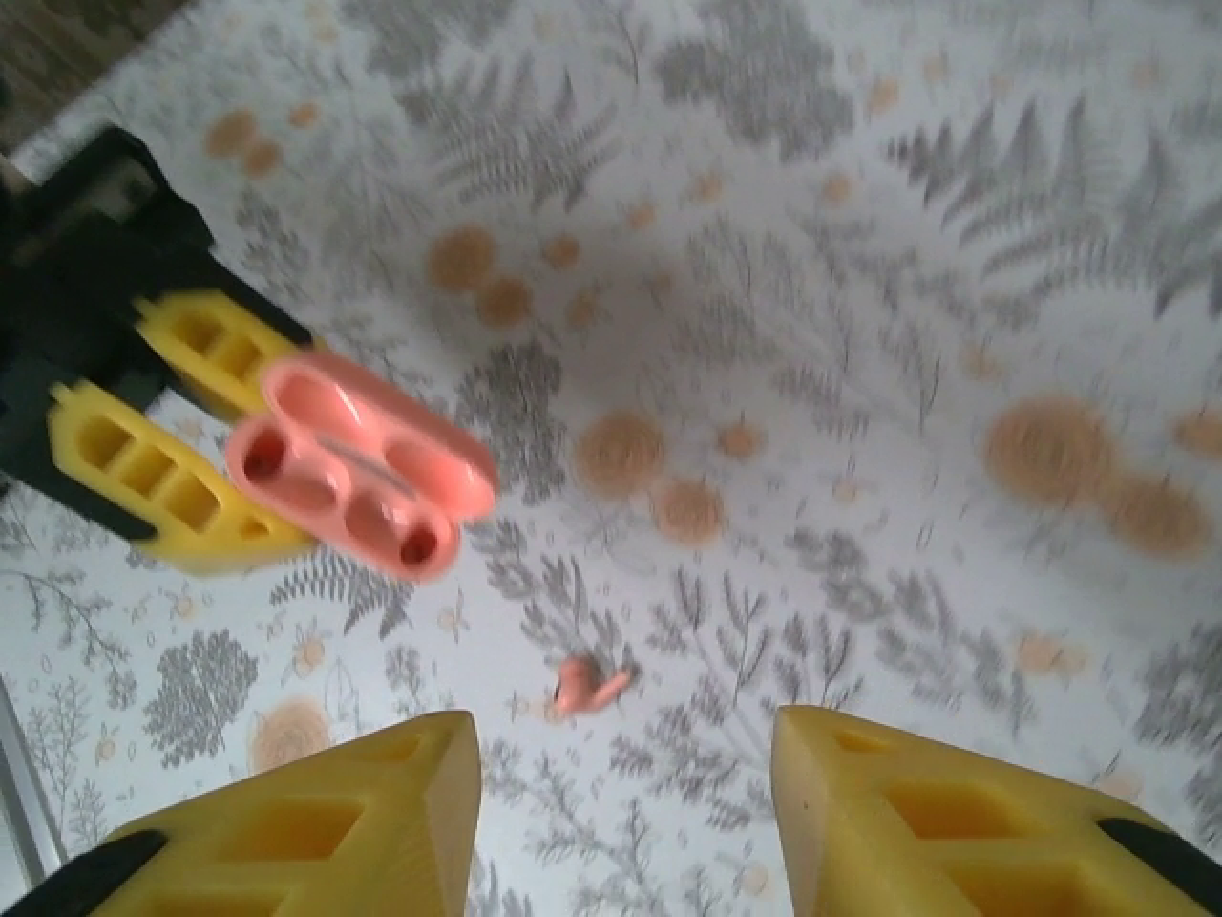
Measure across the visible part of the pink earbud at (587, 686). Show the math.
True size ≈ 2.9 cm
Edges: (558, 686), (627, 686)
Size in the image = 627 - 558 = 69 px
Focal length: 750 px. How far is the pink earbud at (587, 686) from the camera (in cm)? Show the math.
Distance from the camera = focal length · true size / size in the image = 750 · 2.9 / 69 = 31.5 cm
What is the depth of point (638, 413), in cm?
33.8
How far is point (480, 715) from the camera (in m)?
0.31
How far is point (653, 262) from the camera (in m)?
0.36
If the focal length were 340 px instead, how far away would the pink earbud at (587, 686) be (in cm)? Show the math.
Distance from the camera = focal length · true size / size in the image = 340 · 2.9 / 69 = 14.3 cm
